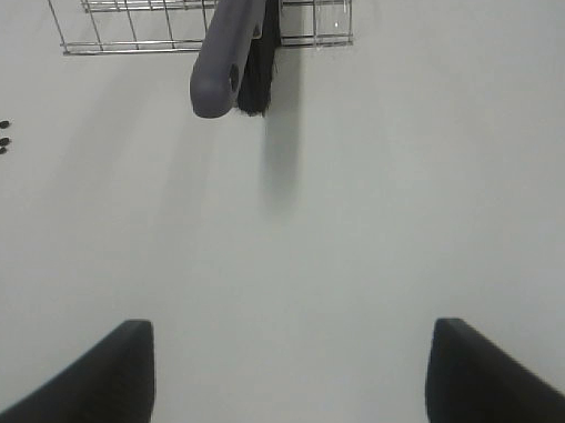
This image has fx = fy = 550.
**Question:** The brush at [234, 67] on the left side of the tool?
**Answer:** yep

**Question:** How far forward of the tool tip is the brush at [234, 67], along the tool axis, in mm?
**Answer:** 260 mm

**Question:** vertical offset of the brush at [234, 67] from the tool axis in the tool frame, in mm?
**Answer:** 34 mm up

